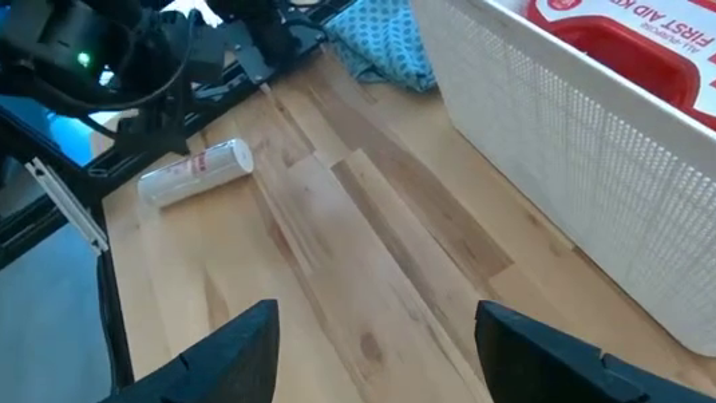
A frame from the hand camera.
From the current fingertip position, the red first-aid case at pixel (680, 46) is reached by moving 252 mm to the right, 81 mm up and 269 mm forward.
